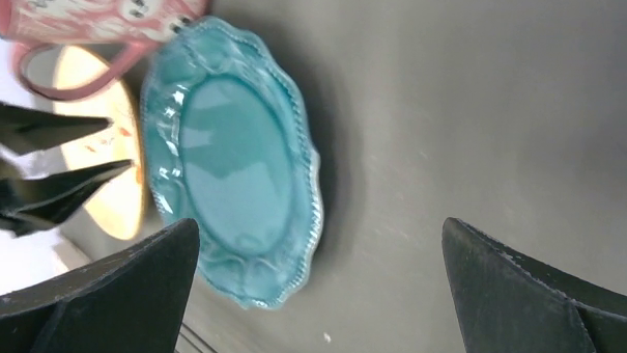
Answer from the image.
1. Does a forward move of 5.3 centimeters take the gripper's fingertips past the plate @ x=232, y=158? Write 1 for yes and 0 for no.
0
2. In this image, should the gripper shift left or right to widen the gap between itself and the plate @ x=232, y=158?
right
